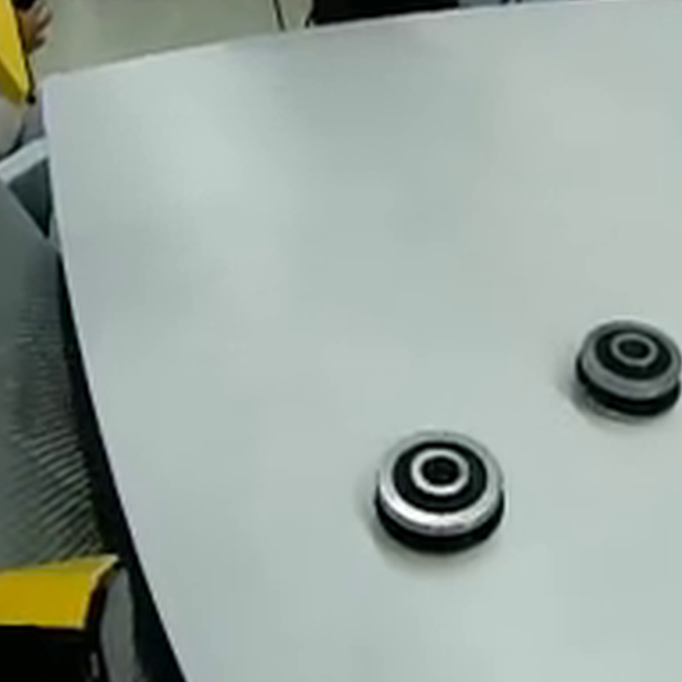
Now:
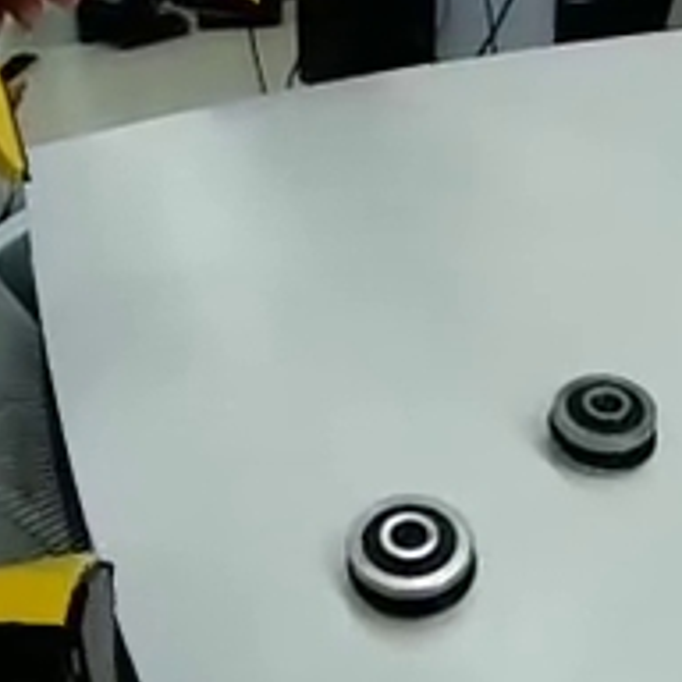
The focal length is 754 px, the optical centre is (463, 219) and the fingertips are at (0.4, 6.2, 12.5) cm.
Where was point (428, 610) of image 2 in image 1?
[457, 547]
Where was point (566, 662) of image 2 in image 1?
[590, 607]
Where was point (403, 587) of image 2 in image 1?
[431, 524]
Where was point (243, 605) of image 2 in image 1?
[267, 540]
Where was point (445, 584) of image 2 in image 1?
[474, 522]
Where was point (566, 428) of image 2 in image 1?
[593, 371]
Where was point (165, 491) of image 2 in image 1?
[186, 429]
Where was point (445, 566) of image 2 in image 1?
[475, 504]
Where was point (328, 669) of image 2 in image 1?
[352, 607]
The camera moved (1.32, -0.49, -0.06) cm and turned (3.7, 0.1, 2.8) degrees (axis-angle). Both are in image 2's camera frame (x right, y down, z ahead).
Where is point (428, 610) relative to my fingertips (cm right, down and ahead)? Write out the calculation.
Same point in image 1: (457, 547)
Lens distortion: too large to triangulate
Estimated depth: about 21.9 cm
Right of the camera: about -1.1 cm
Down from the camera: about 12.6 cm
Offset = (right, down, depth) - fingertips = (-1.1, 12.6, 21.9) - (0.4, 6.2, 12.5) = (-1.5, 6.4, 9.4) cm
Between the fingers? no
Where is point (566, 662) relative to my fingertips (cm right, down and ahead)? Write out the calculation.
Same point in image 1: (590, 607)
Lens distortion: large, but it has little effect on this depth
Corrected for the turn = (590, 607) rotated by (-3.7, -0.1, -2.8) degrees = (614, 664)
Shift in x = 614 - 566 = 48 px
Pixels from centre = 614 - 463 = 151 px
Depth = (focal length * move right - pixels from centre * move ahead) / shift = (754 * 1.32 - 151 * (-0.06)) / 48 = (995.28 - (-9.06)) / 48 = 1004.34 / 48 = 20.9 cm
Right of the camera: about 3.3 cm
Down from the camera: about 14.2 cm
Offset = (right, down, depth) - fingertips = (3.3, 14.2, 20.9) - (0.4, 6.2, 12.5) = (2.9, 8.0, 8.4) cm
Between the fingers? no
